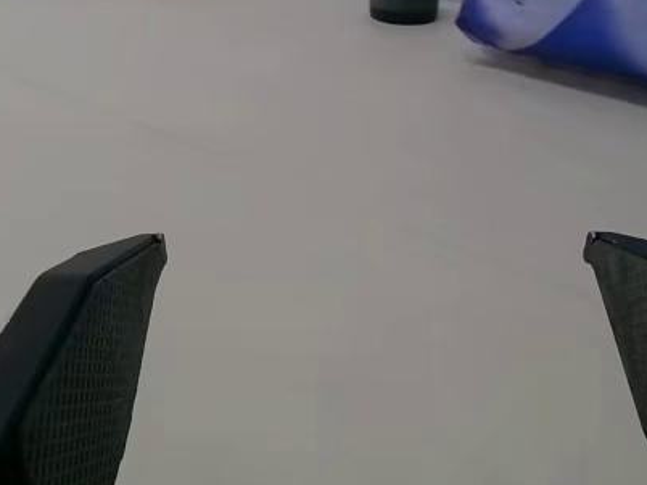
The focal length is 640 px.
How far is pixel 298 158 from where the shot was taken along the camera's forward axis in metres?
0.32

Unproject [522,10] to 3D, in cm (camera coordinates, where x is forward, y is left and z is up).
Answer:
(41.2, -13.3, 15.4)

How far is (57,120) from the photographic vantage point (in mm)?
364

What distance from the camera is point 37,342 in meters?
0.07

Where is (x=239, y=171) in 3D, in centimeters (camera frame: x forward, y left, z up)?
(31.1, 4.1, 3.5)

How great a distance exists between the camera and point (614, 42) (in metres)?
0.38

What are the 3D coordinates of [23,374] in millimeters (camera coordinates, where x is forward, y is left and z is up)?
(62, 29, -13)

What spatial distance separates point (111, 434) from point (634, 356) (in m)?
0.07

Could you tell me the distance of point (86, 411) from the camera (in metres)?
0.07

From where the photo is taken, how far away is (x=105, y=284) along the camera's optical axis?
0.08 meters

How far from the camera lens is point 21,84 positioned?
1.361 feet

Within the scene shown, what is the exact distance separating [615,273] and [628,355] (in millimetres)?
12

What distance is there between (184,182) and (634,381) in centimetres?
24.1

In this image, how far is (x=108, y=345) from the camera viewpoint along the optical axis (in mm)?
78

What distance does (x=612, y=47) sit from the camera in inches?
15.14
